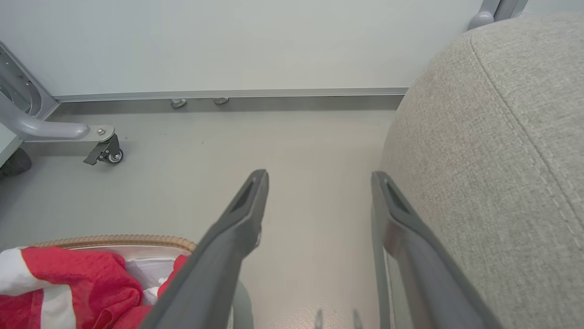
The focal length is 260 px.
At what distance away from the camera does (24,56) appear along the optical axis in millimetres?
544

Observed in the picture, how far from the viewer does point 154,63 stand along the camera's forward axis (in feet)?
1.763

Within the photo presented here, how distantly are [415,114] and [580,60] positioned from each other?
109 millimetres

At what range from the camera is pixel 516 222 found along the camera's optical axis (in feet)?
0.388

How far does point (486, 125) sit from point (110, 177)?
653mm

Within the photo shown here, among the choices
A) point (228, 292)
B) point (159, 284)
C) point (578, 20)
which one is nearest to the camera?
point (228, 292)

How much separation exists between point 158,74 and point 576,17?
640 mm

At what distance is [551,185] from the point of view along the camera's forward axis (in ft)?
0.368

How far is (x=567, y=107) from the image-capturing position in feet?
0.405

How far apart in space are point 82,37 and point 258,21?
35.1 centimetres

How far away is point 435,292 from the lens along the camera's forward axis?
0.197 feet

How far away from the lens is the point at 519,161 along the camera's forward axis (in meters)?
0.127

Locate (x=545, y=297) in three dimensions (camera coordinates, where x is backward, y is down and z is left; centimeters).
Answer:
(-9.9, 5.6, -10.6)

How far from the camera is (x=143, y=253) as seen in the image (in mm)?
324

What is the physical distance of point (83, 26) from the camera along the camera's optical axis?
0.484m

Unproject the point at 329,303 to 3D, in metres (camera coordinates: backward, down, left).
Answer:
(-0.375, 0.202, -0.055)

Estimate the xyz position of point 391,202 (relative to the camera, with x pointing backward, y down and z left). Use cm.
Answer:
(-8.6, 1.3, -3.4)

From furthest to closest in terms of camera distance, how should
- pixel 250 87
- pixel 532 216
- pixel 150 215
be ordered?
pixel 250 87 → pixel 150 215 → pixel 532 216

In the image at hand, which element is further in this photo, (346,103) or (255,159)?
(346,103)

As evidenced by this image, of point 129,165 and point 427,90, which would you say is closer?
point 427,90

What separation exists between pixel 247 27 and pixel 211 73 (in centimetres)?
13.4

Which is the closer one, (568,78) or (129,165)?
(568,78)

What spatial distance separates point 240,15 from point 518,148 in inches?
17.91
